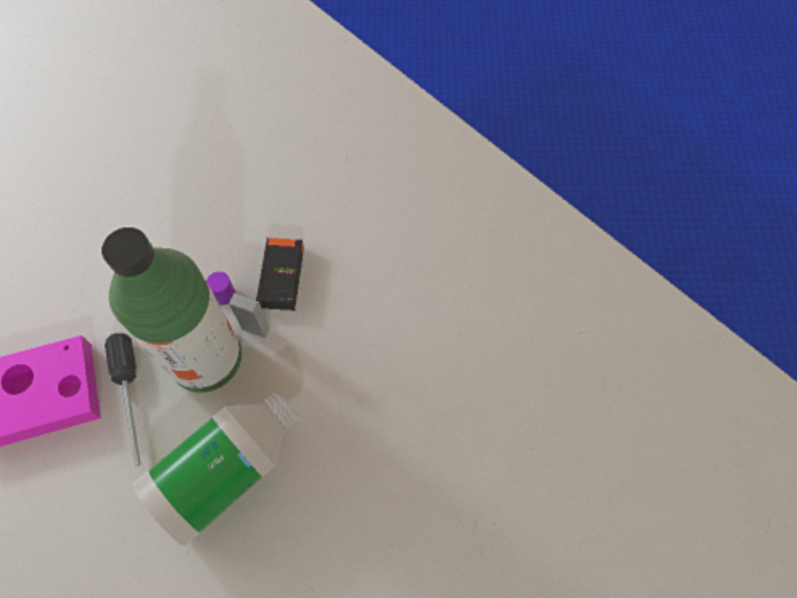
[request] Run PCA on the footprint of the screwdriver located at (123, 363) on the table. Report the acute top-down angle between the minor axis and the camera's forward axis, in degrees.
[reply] 72
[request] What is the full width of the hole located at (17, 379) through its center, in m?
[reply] 0.028
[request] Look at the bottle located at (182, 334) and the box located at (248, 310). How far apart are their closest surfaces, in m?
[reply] 0.007
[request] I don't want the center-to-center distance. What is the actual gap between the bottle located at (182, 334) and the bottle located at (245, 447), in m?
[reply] 0.032
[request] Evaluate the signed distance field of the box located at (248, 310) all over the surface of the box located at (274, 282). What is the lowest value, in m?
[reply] 0.015
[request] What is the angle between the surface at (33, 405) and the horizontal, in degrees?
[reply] 0
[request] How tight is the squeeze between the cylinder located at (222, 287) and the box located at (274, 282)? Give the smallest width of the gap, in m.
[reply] 0.024
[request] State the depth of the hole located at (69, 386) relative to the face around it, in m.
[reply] 0.013
